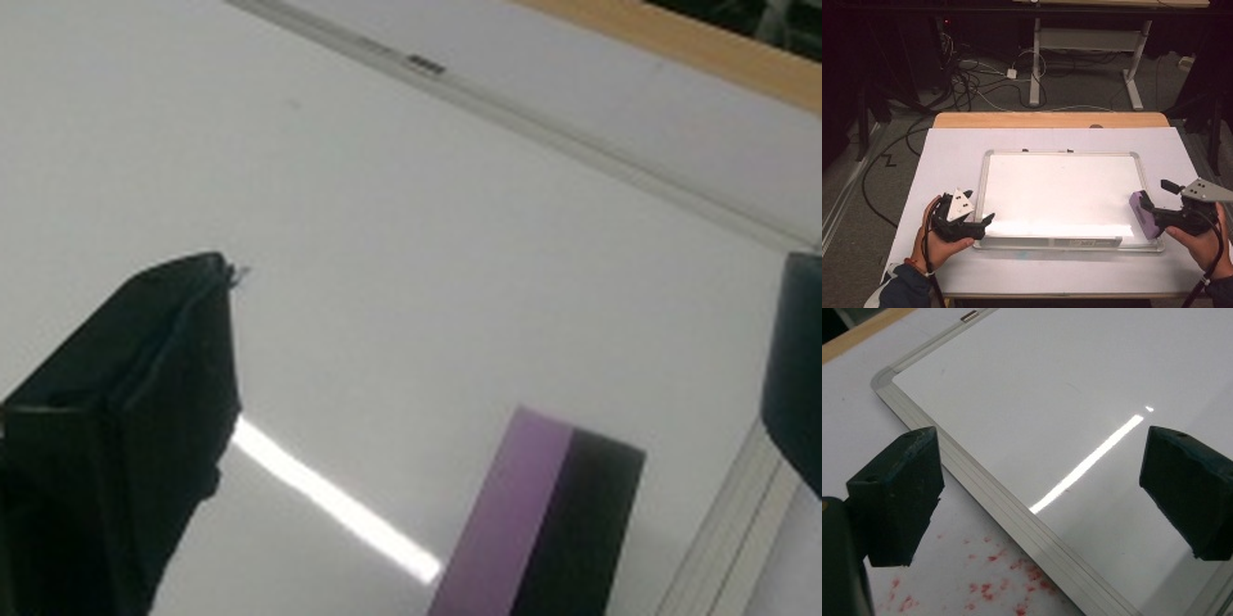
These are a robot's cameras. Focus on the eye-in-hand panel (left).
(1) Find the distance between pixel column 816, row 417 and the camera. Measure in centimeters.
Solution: approx. 9.0 centimeters
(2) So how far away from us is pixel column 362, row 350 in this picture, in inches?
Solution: approx. 9.5 inches
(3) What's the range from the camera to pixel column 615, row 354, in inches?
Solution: approx. 9.8 inches
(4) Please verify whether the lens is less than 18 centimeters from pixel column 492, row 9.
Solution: no
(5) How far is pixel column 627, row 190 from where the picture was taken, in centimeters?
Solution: approx. 30.5 centimeters
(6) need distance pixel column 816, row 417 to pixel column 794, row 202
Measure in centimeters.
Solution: approx. 25.8 centimeters
